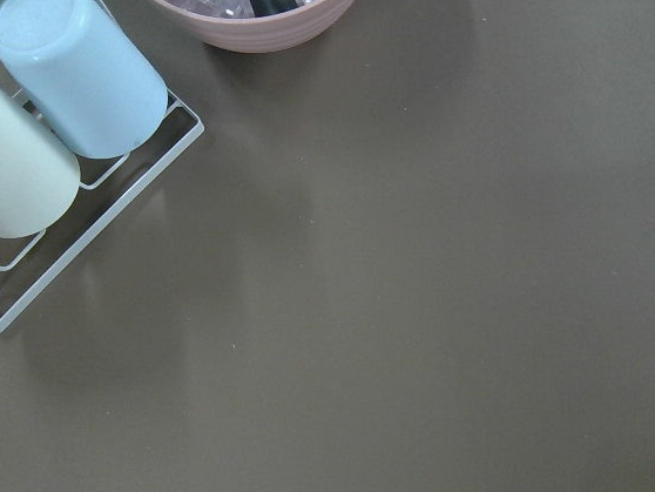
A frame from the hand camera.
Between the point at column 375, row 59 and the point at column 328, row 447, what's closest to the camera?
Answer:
The point at column 328, row 447
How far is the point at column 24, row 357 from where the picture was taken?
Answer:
15.8 inches
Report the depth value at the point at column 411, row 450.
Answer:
15.0 inches
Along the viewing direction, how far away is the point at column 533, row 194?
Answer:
16.6 inches
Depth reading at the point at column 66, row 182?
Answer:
13.2 inches
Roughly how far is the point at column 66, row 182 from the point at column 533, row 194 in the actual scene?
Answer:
13.0 inches
